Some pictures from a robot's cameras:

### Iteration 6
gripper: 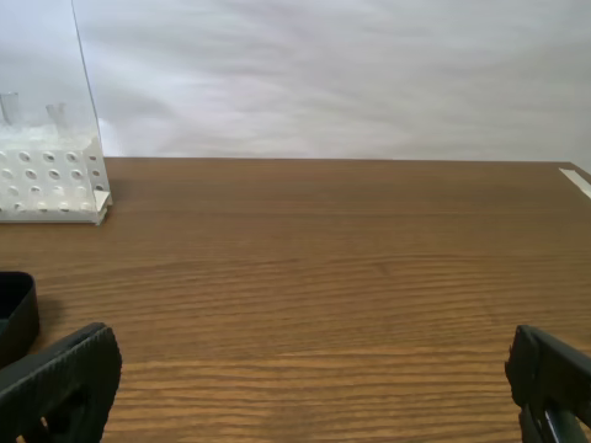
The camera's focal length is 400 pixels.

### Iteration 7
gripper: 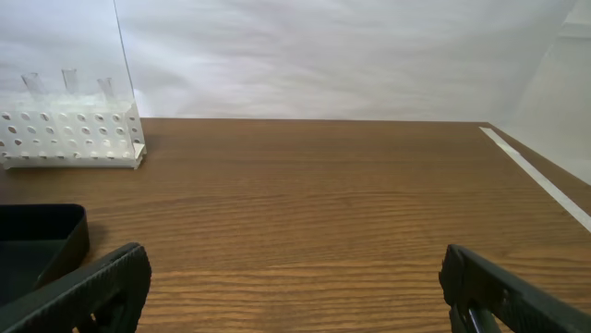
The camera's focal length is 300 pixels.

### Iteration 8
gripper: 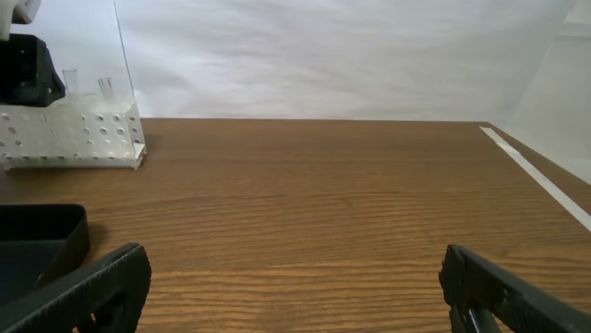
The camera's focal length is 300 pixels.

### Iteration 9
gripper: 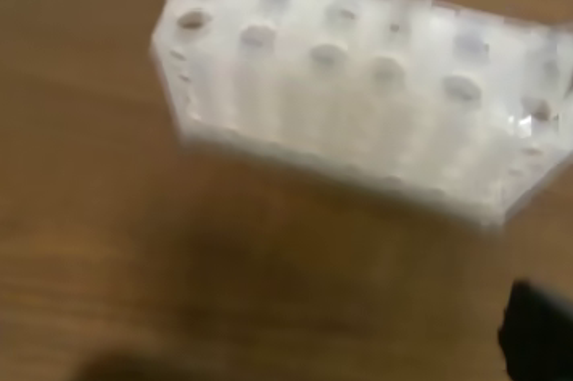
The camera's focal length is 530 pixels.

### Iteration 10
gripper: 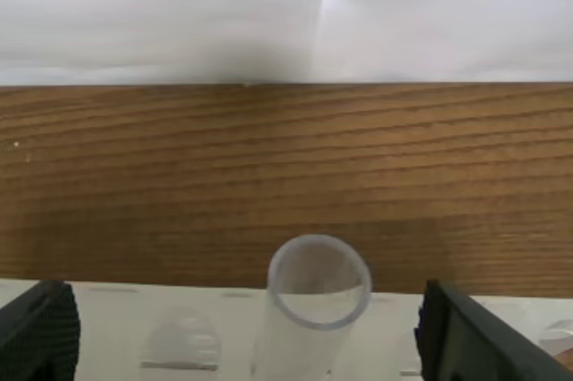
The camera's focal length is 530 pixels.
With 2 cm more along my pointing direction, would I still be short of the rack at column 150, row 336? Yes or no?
no
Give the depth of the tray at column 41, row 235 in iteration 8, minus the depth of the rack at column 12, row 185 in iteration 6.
-9.7 cm
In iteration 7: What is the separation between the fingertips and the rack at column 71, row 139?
44.0 cm
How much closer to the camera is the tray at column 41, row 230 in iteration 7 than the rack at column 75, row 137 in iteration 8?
10.0 cm
